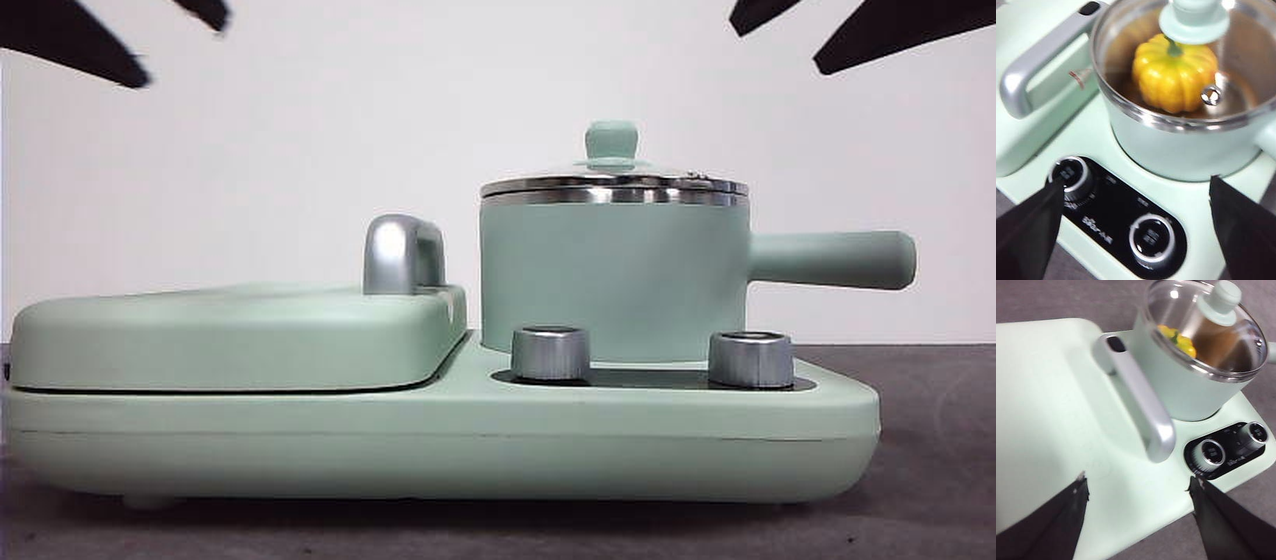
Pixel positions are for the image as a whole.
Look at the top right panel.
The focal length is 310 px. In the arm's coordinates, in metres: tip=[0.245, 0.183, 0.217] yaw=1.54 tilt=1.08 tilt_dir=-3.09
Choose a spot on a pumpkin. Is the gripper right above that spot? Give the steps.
Pumpkin: at (1175, 75)
Going straight down, the gripper lands at: (1163, 272)
Offset right in the image ≈ 0.022 m
Offset up in the image ≈ 0.144 m
Image right, in the arm's axes = (cos(yaw), sin(yaw)) = (cos(1.54), sin(1.54)) = (0.031, 1.000)
Image up, in the arm's axes = (-sin(yaw), cos(yaw)) = (-1.000, 0.031)
Move = offset right × image right + offset up × image up = 0.022 × (0.031, 1.000) + 0.144 × (-1.000, 0.031) = (-0.143, 0.026) m
Goal = tip + move = (0.245, 0.183) + (-0.143, 0.026) = (0.102, 0.209) m
Distance to move = √((-0.143)² + 0.026²) = 0.145 m
Lined up (within 0.02 m)? 0.145 ≥ 0.02, so no
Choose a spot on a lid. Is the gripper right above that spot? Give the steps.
Lid: at (1194, 9)
Going straight down, the gripper lands at: (1163, 272)
Offset right in the image ≈ 0.036 m
Offset up in the image ≈ 0.125 m
Image right, in the arm's axes = (cos(yaw), sin(yaw)) = (cos(1.54), sin(1.54)) = (0.031, 1.000)
Image up, in the arm's axes = (-sin(yaw), cos(yaw)) = (-1.000, 0.031)
Move = offset right × image right + offset up × image up = 0.036 × (0.031, 1.000) + 0.125 × (-1.000, 0.031) = (-0.124, 0.040) m
Goal = tip + move = (0.245, 0.183) + (-0.124, 0.040) = (0.121, 0.223) m
Distance to move = √((-0.124)² + 0.040²) = 0.130 m
Lined up (within 0.02 m)? 0.130 ≥ 0.02, so no
